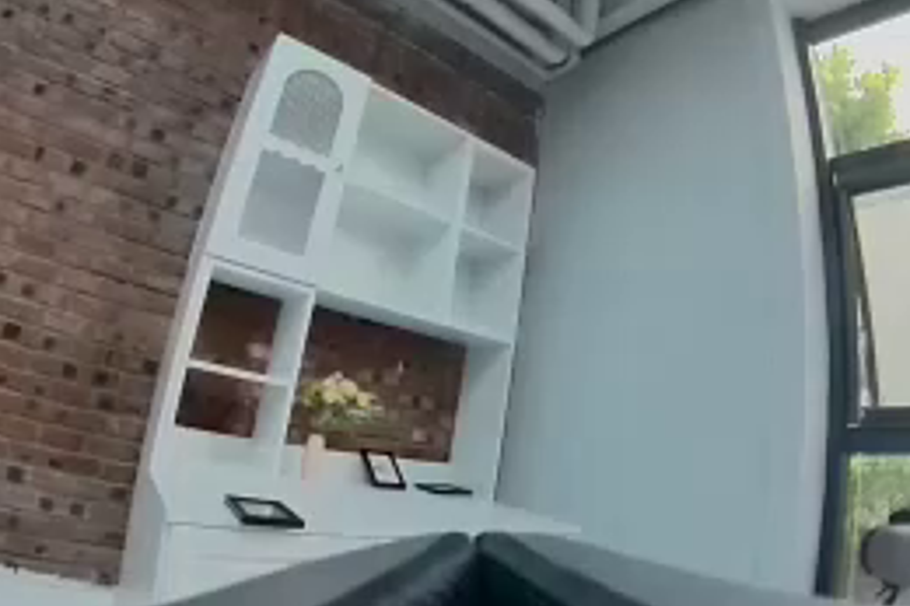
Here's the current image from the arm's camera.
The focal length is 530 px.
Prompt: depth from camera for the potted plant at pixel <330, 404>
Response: Approx. 1406 mm.

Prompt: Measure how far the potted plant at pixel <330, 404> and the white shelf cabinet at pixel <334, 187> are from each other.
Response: Approx. 592 mm.

